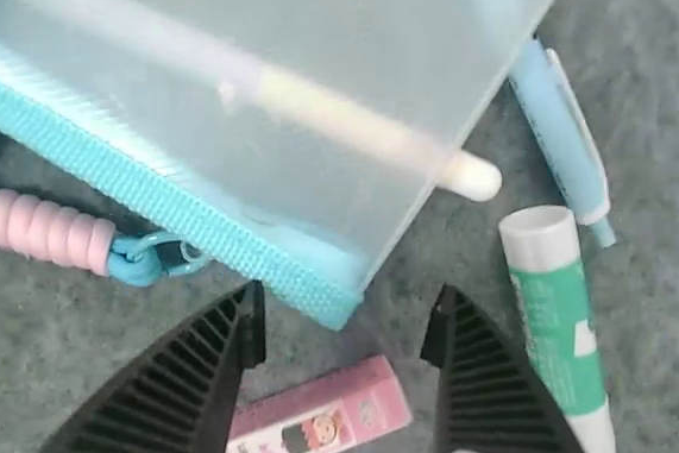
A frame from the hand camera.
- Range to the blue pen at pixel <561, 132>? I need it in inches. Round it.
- About 6 in
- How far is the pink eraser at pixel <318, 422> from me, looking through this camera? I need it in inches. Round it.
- About 6 in
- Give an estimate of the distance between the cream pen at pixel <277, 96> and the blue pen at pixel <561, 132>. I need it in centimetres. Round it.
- About 8 cm
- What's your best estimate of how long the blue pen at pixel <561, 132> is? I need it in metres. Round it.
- About 0.07 m
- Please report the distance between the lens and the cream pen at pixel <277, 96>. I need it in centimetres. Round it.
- About 15 cm
